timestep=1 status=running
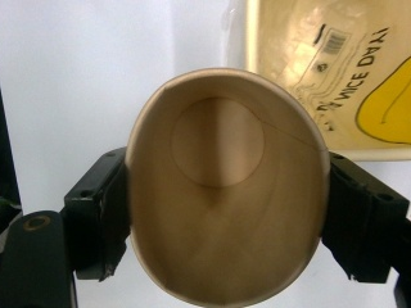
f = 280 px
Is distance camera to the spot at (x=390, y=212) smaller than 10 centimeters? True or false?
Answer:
True.
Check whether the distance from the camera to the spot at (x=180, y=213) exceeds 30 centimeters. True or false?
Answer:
False.
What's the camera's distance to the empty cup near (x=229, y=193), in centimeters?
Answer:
16.5 centimeters.
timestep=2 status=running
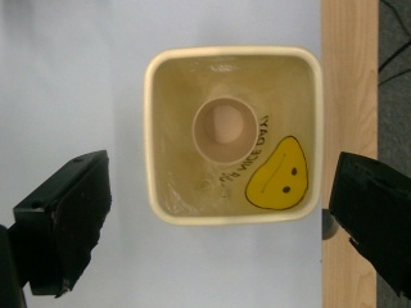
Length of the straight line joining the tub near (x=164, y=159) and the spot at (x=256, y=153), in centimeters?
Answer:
12.9 centimeters.
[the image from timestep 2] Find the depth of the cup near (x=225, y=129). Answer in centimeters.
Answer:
38.4 centimeters.
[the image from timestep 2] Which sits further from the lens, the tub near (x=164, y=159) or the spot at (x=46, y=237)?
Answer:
The tub near (x=164, y=159).
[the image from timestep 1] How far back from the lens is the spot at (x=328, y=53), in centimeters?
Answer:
30.8 centimeters.
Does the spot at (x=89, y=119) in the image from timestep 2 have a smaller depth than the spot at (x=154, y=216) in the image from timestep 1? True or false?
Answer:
False.
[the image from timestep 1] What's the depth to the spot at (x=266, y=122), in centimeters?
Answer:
14.7 centimeters.
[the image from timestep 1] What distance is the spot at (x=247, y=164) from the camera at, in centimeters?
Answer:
16.7 centimeters.
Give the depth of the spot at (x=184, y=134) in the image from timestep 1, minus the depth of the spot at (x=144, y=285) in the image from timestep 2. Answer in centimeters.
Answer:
-23.9 centimeters.
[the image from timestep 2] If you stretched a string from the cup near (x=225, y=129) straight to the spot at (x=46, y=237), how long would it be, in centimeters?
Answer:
33.3 centimeters.
